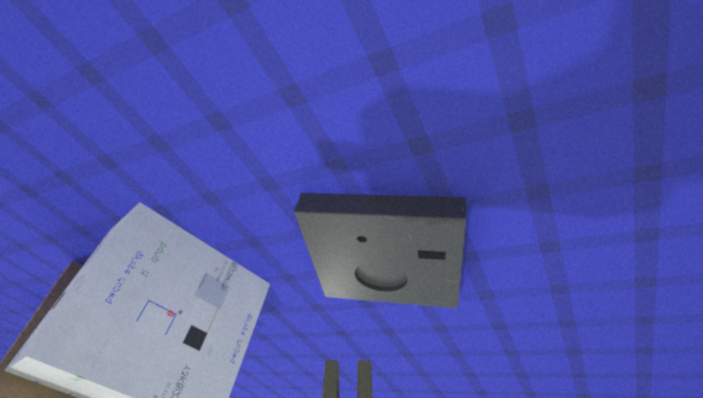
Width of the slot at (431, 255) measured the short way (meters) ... 0.007
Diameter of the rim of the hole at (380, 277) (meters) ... 0.031
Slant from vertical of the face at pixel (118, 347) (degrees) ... 0
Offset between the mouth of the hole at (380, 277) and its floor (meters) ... 0.003
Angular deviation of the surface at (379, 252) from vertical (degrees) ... 90
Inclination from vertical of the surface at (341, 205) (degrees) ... 0
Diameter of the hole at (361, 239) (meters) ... 0.006
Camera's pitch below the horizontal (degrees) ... 42
